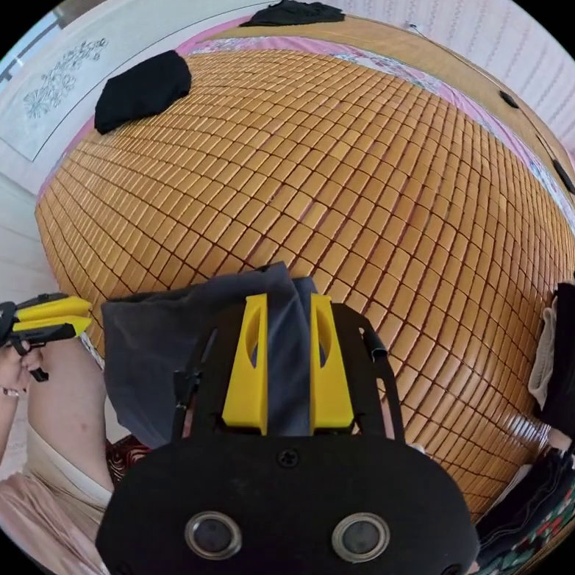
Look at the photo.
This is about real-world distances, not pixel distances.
Pixel (164, 222) and pixel (130, 245) sit about 6.4 cm from each other.
Pixel (423, 137) and pixel (344, 279) sit about 29.9 cm from each other.
Pixel (217, 135) and pixel (165, 248) sit about 20.0 cm from each other.
Judging by eye, pixel (124, 297) is 22.1 cm from the camera.
